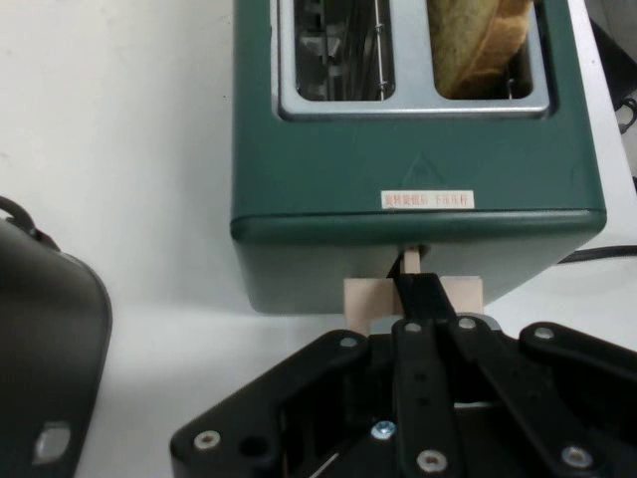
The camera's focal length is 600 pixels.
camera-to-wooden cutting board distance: Wooden cutting board not visible.
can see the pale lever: 1.
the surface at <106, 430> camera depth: 12 inches.
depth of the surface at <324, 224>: 7 inches.
